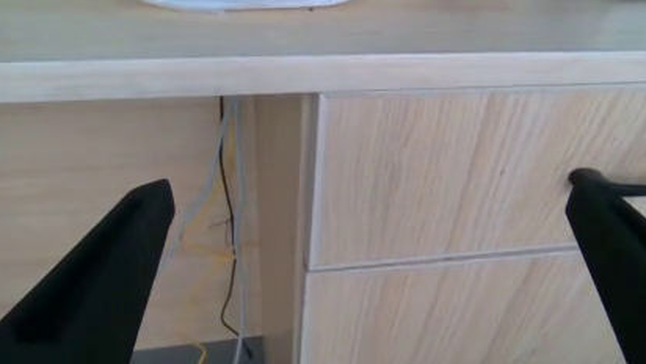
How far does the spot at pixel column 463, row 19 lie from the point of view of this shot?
The depth of the spot at pixel column 463, row 19 is 29.3 centimeters.
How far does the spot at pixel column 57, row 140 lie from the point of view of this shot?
The depth of the spot at pixel column 57, row 140 is 80.1 centimeters.
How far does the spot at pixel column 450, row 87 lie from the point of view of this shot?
The depth of the spot at pixel column 450, row 87 is 27.4 centimeters.
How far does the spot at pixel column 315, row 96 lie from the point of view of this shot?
The depth of the spot at pixel column 315, row 96 is 27.4 centimeters.
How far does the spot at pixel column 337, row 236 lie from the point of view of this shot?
The depth of the spot at pixel column 337, row 236 is 33.7 centimeters.
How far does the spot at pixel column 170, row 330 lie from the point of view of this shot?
The depth of the spot at pixel column 170, row 330 is 111.3 centimeters.
